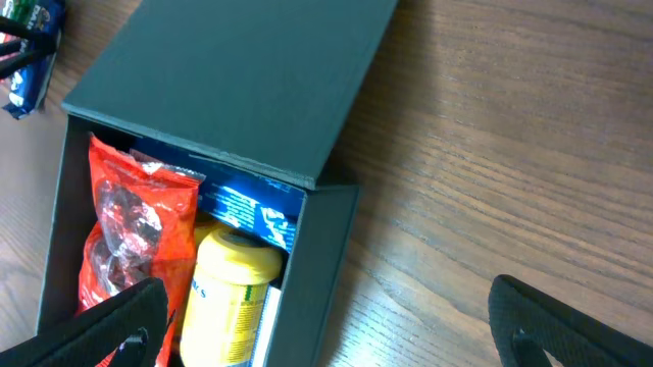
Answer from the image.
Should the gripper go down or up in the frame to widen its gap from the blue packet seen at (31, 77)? down
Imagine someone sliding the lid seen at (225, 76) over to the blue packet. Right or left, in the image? left
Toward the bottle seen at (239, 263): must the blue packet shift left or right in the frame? right
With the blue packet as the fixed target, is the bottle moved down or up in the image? up
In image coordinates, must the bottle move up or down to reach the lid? up
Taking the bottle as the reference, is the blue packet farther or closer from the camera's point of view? farther
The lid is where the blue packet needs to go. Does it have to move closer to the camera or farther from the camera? closer
